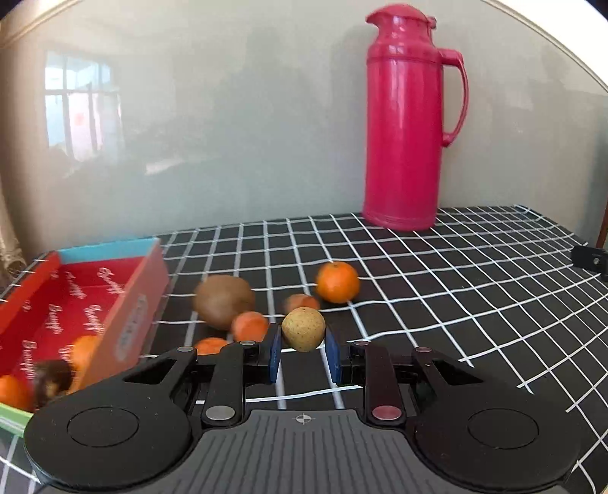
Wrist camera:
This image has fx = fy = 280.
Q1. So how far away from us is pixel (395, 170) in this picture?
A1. 40.4 centimeters

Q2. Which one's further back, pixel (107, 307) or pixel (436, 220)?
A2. Pixel (436, 220)

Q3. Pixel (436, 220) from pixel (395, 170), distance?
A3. 13.8 centimeters

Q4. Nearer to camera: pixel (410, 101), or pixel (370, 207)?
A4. Pixel (410, 101)

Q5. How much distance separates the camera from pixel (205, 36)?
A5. 34.4 centimeters

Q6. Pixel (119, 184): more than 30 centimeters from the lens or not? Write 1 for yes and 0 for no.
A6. 1

